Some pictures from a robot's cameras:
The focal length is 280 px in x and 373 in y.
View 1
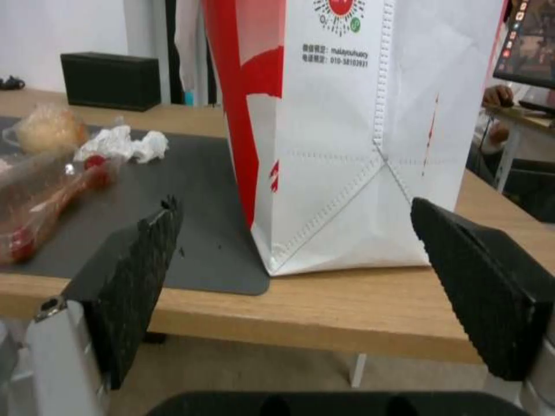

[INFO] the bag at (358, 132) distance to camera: 26cm.
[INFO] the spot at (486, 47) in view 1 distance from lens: 26cm.
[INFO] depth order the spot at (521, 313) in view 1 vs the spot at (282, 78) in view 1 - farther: The spot at (282, 78) in view 1.
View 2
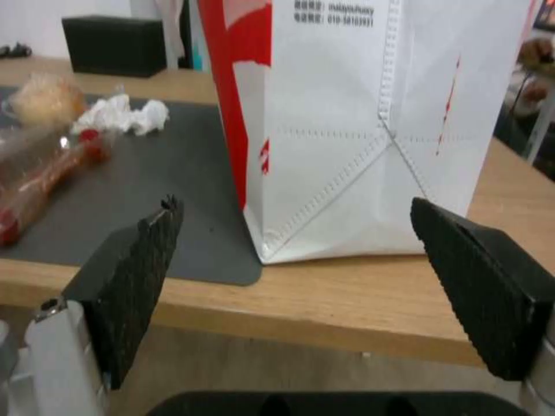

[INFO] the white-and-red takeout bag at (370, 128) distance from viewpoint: 22cm.
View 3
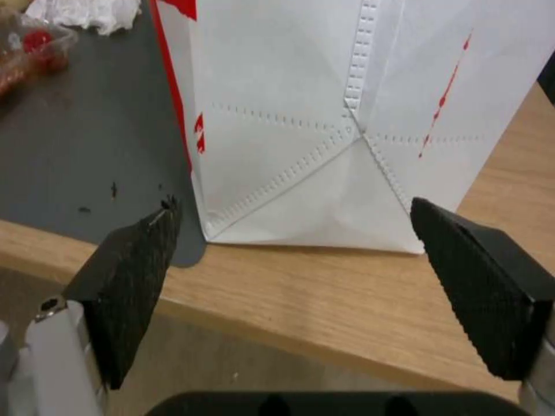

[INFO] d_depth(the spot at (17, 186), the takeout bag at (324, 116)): 9cm.
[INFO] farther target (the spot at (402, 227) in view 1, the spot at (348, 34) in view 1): The spot at (402, 227) in view 1.
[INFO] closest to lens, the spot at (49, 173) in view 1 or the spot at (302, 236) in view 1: The spot at (302, 236) in view 1.
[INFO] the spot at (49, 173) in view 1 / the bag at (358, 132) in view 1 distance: 44cm.
